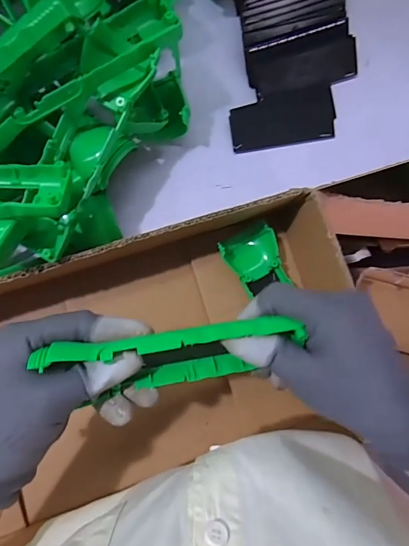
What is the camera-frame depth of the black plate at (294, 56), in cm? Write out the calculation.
Edges: (248, 78), (355, 49)
Actual size across the line of sight ≈ 9.5 cm
Size in the image = √((355 − 248)² + (78 − 49)²) = 111 px
Focal length ≈ 390 px
Distance = focal length × actual size / size in the image = 390 × 9.5 / 111 = 33.4 cm
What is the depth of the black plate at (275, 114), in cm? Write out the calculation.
Edges: (229, 128), (335, 109)
Actual size across the line of sight ≈ 9.3 cm
Size in the image = √((335 − 229)² + (128 − 109)²) = 108 px
Distance = focal length × actual size / size in the image = 390 × 9.3 / 108 = 33.6 cm
